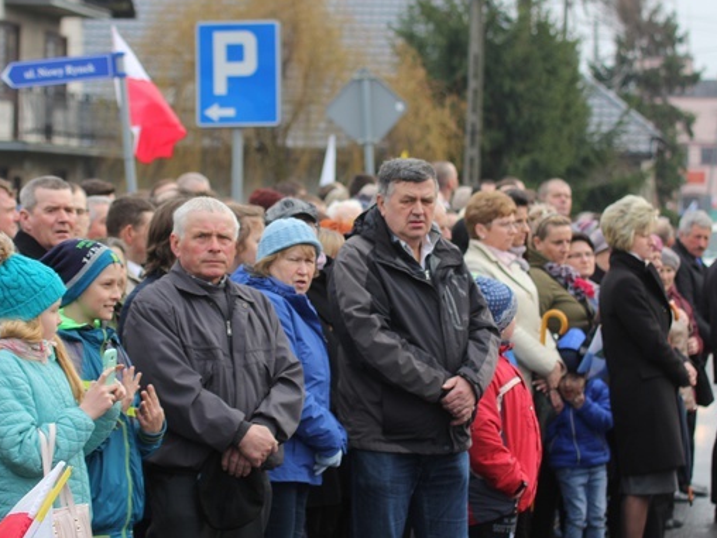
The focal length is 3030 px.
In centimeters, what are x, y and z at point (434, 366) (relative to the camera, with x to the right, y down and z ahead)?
(33, 42, 1321)

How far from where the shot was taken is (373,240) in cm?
1372

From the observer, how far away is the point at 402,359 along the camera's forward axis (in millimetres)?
12950

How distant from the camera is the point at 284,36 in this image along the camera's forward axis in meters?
74.9

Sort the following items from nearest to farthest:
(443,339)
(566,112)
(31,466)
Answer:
1. (31,466)
2. (443,339)
3. (566,112)

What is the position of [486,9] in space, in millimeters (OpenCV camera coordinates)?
(2729, -5550, 64781)

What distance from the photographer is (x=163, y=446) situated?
39.2ft

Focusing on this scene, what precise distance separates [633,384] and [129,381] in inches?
254

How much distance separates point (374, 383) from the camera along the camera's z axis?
1338 centimetres

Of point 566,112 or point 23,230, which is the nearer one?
point 23,230

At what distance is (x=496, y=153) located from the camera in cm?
6652

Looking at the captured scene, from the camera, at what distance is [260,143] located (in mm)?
73671

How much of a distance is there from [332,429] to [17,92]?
6598 centimetres

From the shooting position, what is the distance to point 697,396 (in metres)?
21.6

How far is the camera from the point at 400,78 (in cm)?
6993

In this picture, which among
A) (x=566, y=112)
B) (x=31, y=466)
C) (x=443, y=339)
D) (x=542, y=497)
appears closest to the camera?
(x=31, y=466)

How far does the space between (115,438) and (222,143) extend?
204ft

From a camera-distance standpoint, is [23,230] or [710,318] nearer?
[23,230]

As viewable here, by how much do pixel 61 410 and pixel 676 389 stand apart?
7565 millimetres

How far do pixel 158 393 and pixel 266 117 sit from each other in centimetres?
828

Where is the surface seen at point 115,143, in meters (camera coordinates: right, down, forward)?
(-6.16, -3.18, 76.47)

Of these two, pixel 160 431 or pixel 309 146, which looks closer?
pixel 160 431

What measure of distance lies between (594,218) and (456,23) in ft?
114
